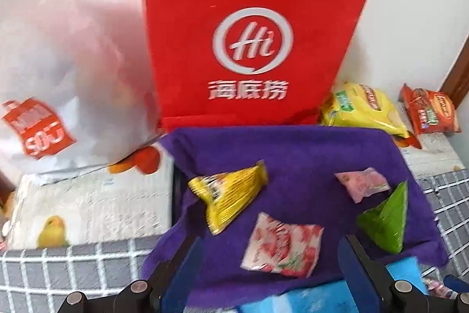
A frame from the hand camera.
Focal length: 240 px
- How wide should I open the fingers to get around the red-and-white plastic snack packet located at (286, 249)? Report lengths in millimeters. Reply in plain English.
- The estimated width of the red-and-white plastic snack packet located at (286, 249) is 53 mm.
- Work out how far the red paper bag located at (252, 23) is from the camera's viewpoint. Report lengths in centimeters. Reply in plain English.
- The red paper bag located at (252, 23) sits 20.9 cm from the camera.
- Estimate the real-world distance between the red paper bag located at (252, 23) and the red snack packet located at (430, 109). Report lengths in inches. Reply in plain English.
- The distance from the red paper bag located at (252, 23) to the red snack packet located at (430, 109) is 17.6 in.
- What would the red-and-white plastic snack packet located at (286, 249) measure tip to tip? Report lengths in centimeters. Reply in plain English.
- In real life, the red-and-white plastic snack packet located at (286, 249) is about 7.5 cm long.
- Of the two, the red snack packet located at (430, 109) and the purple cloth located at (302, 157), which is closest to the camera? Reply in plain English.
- In this photo, of the red snack packet located at (430, 109) and the purple cloth located at (302, 157), the one closer to the camera is the purple cloth.
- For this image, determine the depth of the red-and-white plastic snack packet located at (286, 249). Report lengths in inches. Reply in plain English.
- The estimated depth of the red-and-white plastic snack packet located at (286, 249) from the camera is 9.4 in.
